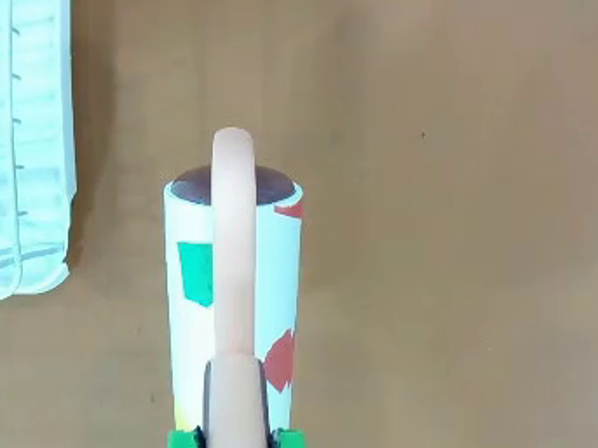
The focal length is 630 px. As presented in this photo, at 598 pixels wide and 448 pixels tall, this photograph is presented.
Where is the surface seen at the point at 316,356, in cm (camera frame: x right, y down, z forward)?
(1.1, 7.7, 36.5)

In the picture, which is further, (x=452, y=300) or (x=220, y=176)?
(x=452, y=300)

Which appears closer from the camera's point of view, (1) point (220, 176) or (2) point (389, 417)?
(1) point (220, 176)

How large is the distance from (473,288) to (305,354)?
10.6 cm

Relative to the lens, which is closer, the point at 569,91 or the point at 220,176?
the point at 220,176

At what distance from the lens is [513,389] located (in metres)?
0.363

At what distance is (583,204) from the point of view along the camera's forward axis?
1.157 feet

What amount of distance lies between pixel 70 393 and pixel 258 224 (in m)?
0.246

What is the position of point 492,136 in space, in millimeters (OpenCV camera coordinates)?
(111, -52, 350)

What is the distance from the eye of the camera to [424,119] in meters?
0.351

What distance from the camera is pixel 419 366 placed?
0.364 metres

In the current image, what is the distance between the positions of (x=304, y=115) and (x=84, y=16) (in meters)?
0.144

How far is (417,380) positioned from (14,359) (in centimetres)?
25.5

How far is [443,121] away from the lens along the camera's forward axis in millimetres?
351

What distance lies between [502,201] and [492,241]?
2.4 centimetres

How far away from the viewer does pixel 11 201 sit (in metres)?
0.356

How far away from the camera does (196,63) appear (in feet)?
1.152

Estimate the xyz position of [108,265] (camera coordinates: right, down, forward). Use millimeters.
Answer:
(-113, 24, 364)

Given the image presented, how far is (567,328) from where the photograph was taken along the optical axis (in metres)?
0.360

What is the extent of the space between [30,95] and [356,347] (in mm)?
247

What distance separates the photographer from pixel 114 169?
358 millimetres
